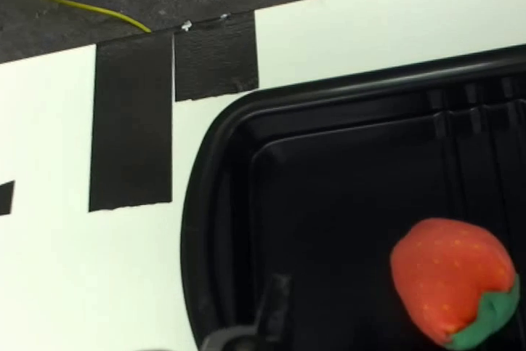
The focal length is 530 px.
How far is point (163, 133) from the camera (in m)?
0.291
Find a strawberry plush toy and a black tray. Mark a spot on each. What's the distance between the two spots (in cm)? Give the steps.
Strawberry plush toy: at (450, 270), depth ~ 20.2 cm
Black tray: at (337, 195), depth ~ 26.4 cm
Offset in the image plane ~ 5.3 cm
Depth offset = 26.4 - 20.2 = 6.2 cm
Total distance = sqrt(offset in the image plane**2 + depth offset**2) = sqrt(5.3**2 + 6.2**2) = 8.2 cm
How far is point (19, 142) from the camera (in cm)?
30.6
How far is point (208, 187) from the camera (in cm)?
24.8
